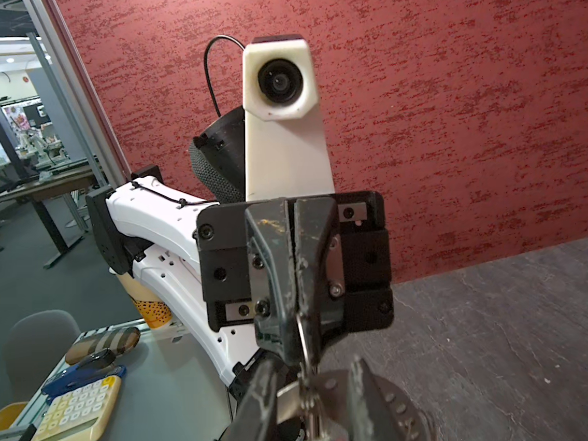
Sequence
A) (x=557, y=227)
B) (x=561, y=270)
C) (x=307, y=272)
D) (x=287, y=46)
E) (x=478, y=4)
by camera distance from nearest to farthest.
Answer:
(x=307, y=272), (x=287, y=46), (x=478, y=4), (x=561, y=270), (x=557, y=227)

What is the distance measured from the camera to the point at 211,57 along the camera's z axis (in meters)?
0.601

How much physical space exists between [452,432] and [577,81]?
1.947 ft

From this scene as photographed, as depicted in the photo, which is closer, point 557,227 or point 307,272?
point 307,272

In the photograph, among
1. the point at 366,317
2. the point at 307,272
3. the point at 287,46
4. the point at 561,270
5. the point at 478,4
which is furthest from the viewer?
the point at 561,270

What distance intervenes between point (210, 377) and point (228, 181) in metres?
0.508

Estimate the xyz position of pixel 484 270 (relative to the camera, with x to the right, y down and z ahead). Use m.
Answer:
(0.370, 0.089, 0.677)

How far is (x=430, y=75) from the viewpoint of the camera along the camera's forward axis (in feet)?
1.965

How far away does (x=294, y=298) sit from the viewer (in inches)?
4.49

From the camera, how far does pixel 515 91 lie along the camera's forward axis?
60.5 cm

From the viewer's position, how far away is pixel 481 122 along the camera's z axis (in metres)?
0.631

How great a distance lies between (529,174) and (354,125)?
1.197 ft

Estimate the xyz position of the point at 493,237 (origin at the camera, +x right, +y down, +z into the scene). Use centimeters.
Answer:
(42.5, 3.1, 73.4)

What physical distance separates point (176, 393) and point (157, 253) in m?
0.305

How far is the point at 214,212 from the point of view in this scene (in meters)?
0.177

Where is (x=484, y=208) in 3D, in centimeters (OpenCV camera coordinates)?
(39.3, -2.5, 70.7)

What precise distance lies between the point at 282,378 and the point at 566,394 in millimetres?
467

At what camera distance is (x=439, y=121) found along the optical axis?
2.079 feet

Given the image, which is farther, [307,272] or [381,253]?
[381,253]

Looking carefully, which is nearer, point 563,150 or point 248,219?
point 248,219

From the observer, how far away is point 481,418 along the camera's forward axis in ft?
1.533

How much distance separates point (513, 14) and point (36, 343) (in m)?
1.329

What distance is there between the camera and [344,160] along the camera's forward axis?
67.4cm
